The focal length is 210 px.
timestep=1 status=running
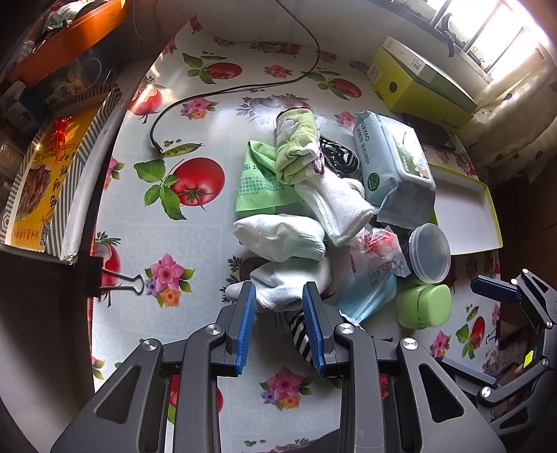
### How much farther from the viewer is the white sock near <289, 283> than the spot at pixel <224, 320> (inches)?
3.4

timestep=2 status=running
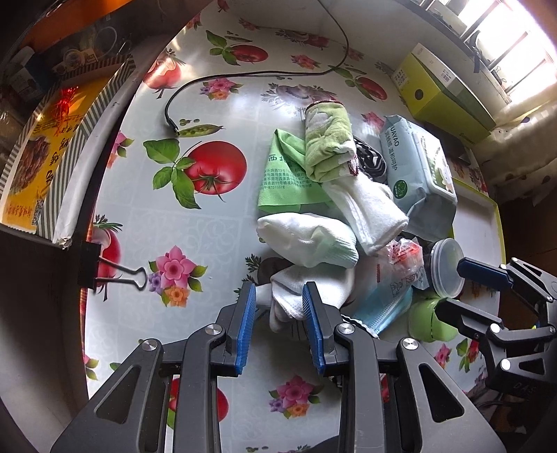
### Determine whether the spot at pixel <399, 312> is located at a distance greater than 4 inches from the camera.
Yes.

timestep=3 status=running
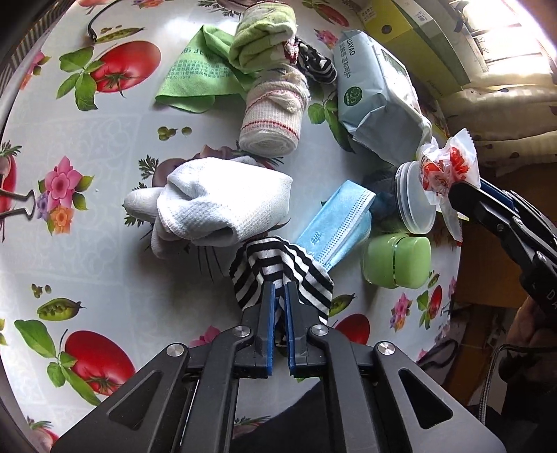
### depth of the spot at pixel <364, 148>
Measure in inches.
8.4

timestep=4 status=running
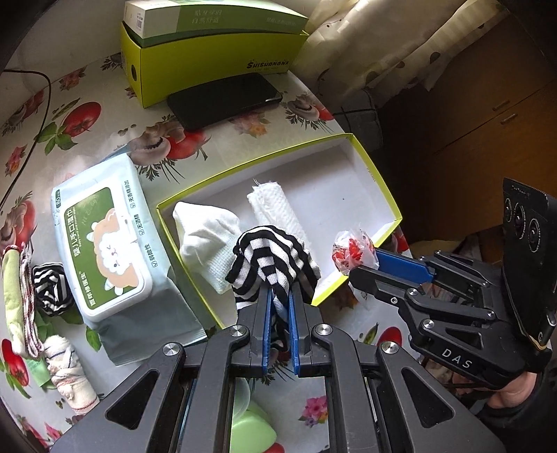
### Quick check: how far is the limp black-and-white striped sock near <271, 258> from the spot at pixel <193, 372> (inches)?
2.7

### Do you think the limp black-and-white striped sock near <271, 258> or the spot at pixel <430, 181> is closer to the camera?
limp black-and-white striped sock near <271, 258>

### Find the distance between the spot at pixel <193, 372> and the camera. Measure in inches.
2.5

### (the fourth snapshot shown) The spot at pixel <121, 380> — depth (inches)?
5.3

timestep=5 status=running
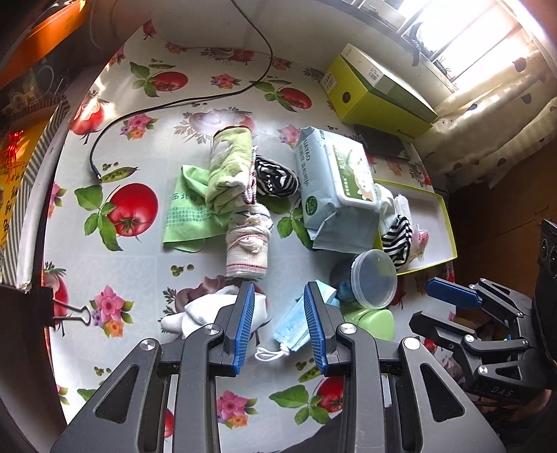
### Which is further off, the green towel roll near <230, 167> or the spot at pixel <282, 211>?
spot at pixel <282, 211>

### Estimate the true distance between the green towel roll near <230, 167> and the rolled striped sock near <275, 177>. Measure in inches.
3.1

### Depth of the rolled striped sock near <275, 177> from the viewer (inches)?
10.5

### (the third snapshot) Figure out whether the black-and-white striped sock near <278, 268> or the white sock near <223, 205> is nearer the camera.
white sock

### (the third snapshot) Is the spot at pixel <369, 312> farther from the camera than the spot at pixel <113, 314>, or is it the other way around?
spot at pixel <369, 312>

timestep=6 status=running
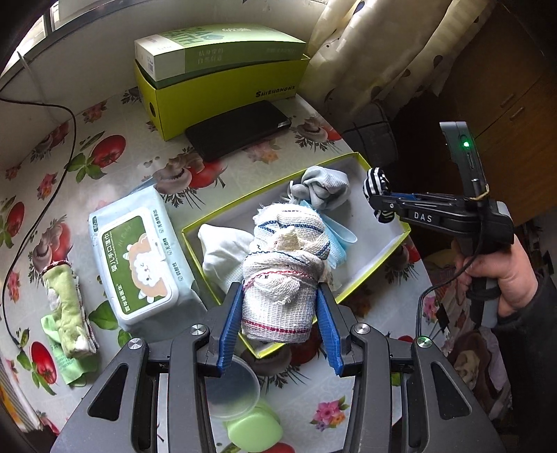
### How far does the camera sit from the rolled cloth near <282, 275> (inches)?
4.0

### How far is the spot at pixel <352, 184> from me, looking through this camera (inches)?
12.7

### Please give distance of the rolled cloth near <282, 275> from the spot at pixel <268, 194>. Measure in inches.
6.6

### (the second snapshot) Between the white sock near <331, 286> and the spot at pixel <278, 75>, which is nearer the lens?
white sock near <331, 286>

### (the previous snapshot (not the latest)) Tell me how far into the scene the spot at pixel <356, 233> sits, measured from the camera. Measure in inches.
10.2

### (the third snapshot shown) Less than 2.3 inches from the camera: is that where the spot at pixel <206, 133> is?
No.

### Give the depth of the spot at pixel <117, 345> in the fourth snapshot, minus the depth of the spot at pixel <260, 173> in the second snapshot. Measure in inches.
-4.2

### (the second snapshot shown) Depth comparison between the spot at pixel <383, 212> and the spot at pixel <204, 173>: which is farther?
spot at pixel <204, 173>

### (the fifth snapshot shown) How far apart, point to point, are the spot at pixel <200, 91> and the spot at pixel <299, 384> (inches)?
18.4

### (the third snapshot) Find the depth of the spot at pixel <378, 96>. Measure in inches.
6.0

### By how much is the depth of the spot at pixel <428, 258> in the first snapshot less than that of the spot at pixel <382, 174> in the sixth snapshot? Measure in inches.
2.1

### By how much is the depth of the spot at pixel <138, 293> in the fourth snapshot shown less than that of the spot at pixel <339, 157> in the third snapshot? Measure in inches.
3.2

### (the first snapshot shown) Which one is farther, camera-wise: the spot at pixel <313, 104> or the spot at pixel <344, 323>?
spot at pixel <313, 104>

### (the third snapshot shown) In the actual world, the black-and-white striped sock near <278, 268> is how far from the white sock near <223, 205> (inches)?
2.0

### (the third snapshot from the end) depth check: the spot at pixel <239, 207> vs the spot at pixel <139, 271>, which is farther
spot at pixel <239, 207>

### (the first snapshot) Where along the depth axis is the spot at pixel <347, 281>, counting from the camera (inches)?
8.6

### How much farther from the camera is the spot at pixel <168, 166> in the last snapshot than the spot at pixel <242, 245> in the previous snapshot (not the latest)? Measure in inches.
2.2

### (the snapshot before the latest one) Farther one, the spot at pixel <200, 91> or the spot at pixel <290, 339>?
spot at pixel <200, 91>

